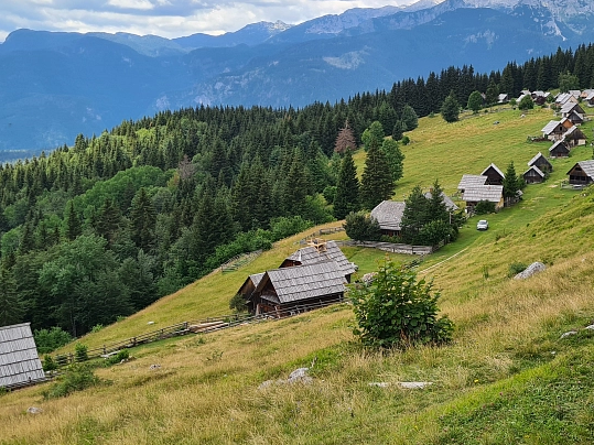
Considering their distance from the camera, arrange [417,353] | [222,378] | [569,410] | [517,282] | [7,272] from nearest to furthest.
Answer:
[569,410] → [417,353] → [222,378] → [517,282] → [7,272]

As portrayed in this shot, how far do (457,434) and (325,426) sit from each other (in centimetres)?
274

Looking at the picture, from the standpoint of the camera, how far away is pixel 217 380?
19077 millimetres

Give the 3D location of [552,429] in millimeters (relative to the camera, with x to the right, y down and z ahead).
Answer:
(3683, 2969, 7469)

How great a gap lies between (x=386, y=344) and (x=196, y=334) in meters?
38.0

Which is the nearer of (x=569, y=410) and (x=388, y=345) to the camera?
(x=569, y=410)

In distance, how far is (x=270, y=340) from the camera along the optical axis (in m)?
31.8

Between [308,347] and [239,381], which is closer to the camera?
[239,381]

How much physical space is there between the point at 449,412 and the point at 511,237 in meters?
41.6

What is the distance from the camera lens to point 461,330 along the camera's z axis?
16357 mm

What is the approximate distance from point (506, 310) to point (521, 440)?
10959 millimetres

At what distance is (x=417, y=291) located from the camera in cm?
1603

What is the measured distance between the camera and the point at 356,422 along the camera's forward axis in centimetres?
987

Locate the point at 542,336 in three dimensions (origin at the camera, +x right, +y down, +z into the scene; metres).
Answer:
(6.06, 2.81, 12.80)

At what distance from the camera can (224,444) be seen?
401 inches

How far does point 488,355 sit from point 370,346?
4.15 m

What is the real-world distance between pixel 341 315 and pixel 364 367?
2247cm

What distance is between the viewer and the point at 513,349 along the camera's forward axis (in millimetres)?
12507

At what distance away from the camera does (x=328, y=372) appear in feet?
46.0

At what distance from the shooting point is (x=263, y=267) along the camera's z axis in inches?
3031

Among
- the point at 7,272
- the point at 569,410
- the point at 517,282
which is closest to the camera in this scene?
the point at 569,410

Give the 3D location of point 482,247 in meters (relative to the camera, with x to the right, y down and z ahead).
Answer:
(18.05, 2.43, 51.13)

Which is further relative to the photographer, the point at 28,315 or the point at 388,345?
the point at 28,315
